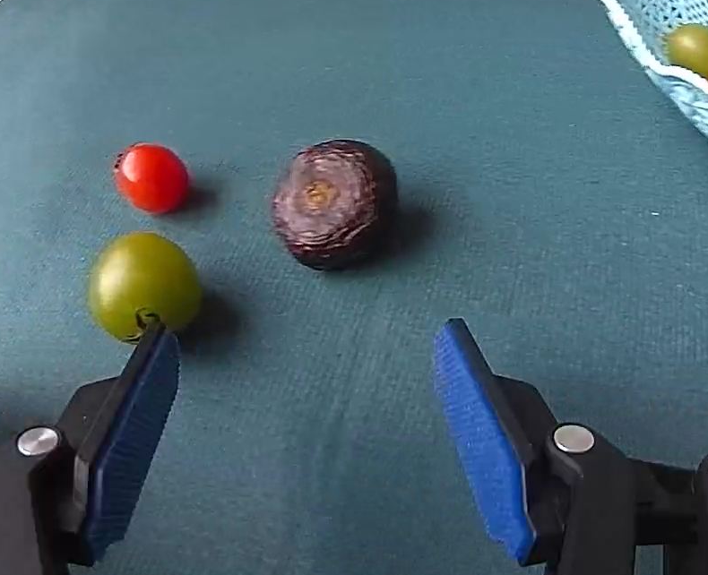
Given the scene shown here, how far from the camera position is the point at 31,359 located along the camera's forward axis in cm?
17.1

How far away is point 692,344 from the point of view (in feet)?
0.485

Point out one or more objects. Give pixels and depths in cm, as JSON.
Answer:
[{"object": "red tomato", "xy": [151, 178], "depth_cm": 18.5}, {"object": "teal table", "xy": [341, 436], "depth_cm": 15.1}, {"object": "dark purple fruit", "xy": [334, 203], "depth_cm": 16.6}, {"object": "green tomato", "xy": [143, 287], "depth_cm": 15.0}]

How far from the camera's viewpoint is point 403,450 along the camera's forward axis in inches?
5.77

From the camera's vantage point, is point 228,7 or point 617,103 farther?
point 228,7

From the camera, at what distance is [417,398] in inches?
6.08

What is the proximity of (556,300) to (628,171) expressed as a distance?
0.212 feet

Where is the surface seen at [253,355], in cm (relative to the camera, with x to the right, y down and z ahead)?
(-3.0, 2.1, 16.6)

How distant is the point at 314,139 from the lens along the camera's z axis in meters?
0.213

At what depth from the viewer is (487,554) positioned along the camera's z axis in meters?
0.128

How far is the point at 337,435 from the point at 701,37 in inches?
8.17

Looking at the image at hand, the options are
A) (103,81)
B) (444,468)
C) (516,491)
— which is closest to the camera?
(516,491)

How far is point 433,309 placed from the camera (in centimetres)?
16.8

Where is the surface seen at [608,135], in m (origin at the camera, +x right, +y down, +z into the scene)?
(0.102, -0.056, 0.196)

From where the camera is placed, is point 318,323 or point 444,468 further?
point 318,323

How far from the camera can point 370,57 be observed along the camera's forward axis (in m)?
0.239

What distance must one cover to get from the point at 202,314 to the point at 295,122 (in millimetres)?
93

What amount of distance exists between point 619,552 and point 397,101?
0.642ft
